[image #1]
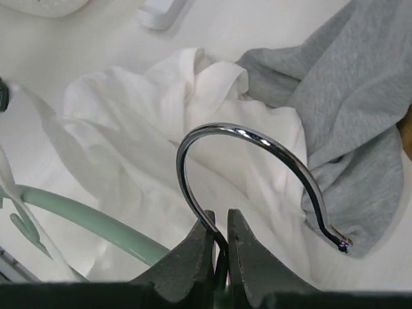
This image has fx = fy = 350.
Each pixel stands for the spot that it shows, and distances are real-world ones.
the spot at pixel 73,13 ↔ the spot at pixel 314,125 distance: 326 mm
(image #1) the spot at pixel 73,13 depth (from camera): 438 mm
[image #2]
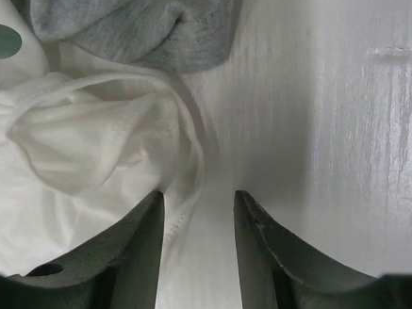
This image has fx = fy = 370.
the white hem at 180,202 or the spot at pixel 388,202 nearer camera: The spot at pixel 388,202
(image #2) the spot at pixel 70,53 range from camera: 155 mm
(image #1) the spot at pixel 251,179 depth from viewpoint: 289 mm
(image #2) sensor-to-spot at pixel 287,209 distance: 147 mm
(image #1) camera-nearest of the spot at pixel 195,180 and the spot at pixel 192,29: The spot at pixel 195,180
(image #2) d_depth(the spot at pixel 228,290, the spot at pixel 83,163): 28 mm
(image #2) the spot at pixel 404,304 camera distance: 32 mm
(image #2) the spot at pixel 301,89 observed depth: 134 mm
